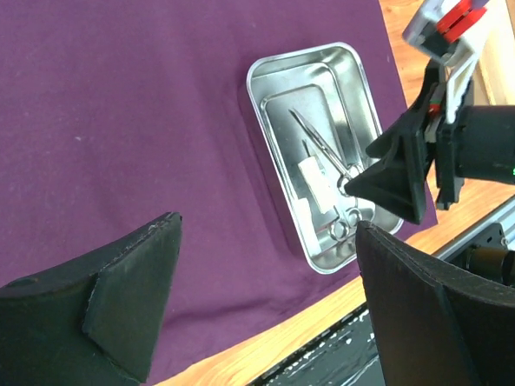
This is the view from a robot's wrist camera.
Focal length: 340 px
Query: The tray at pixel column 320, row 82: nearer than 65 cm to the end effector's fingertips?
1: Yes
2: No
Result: 1: Yes
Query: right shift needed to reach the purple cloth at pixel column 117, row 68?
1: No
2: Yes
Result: 1: No
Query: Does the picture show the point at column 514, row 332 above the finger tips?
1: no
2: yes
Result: 1: no
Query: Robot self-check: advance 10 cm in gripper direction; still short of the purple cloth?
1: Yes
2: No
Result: 1: Yes
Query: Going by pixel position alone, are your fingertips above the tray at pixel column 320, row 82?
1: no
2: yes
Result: 1: no
